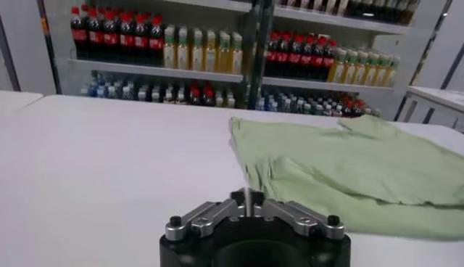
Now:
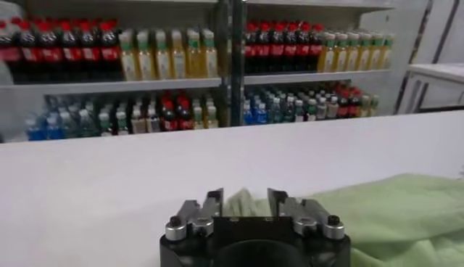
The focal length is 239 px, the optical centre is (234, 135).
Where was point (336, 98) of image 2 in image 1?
[340, 107]
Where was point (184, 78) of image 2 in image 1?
[212, 72]
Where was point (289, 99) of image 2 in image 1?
[299, 101]
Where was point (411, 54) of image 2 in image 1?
[412, 77]
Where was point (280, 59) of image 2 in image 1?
[296, 67]
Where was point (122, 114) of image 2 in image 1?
[156, 94]
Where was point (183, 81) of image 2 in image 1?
[210, 74]
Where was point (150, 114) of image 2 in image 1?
[179, 98]
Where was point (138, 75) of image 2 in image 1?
[175, 64]
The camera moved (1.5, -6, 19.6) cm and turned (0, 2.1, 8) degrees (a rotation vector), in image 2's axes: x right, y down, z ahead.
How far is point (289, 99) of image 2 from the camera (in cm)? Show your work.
In image 1: (299, 101)
Lens distortion: small
With the camera's turn undone = (299, 101) rotated by (0, -2.1, -8) degrees = (284, 93)
Disparity in y = 93 − 99 = -6 px, too small to triangulate
Depth by eye ≈ 129.2 cm
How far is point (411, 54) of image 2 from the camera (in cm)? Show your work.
In image 1: (412, 77)
Lens distortion: small
With the camera's turn undone = (412, 77) rotated by (0, -2.1, -8) degrees = (389, 55)
Disparity in x = 389 − 411 = -22 px
Pixels from centre = 389 − 234 = 155 px
Depth = (focal length × move right − pixels from centre × move ahead) ÷ disparity = (239 × 1.5 − 155 × 19.6) ÷ (-22) = (358.5 − 3038) ÷ (-22) = -2679.5 ÷ (-22) = 121.8 cm
